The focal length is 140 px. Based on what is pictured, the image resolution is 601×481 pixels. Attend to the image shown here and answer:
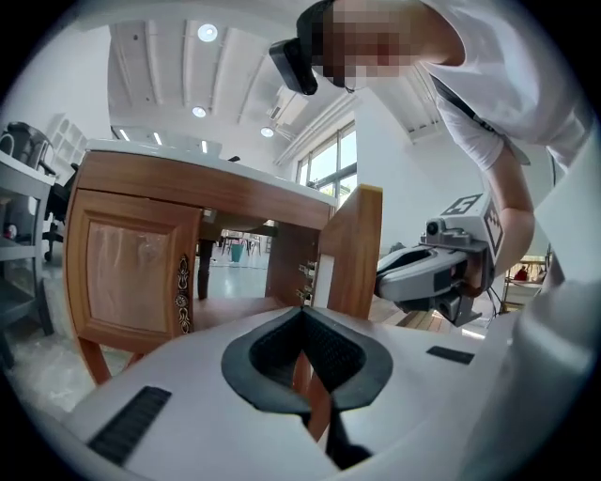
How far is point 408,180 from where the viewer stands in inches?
86.16

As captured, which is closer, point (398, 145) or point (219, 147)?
point (398, 145)

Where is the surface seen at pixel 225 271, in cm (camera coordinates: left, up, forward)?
(92.5, -41.3, 159.9)

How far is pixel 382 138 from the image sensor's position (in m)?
2.630

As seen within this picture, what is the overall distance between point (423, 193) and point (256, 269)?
3.084 meters

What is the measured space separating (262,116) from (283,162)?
2.563m

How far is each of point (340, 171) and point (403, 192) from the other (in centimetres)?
238.6

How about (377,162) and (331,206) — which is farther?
(377,162)

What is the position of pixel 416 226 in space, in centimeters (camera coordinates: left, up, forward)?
(-200.4, 20.3, 204.3)

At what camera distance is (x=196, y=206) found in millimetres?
215

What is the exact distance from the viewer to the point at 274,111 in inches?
154.55

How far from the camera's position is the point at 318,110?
4485 millimetres

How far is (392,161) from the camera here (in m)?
2.448

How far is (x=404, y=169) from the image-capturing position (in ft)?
7.371

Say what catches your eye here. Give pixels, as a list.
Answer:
- brown wooden cabinet door [355,253]

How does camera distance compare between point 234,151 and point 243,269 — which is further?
point 234,151

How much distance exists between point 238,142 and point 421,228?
8.070 m

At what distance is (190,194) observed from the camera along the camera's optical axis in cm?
20.6
